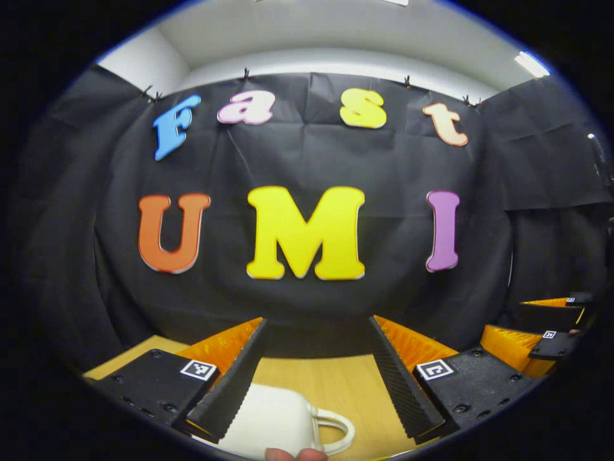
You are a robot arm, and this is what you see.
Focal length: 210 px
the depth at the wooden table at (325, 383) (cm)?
41.3 cm
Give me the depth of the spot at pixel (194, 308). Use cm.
55.5 cm
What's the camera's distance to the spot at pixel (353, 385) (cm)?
39.1 cm
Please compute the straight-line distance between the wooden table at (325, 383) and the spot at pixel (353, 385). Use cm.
7.8 cm
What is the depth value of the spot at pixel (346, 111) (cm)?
64.1 cm
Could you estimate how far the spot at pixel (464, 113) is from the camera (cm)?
62.0 cm
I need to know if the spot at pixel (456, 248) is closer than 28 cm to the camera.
Nope
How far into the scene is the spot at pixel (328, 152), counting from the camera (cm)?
61.5 cm
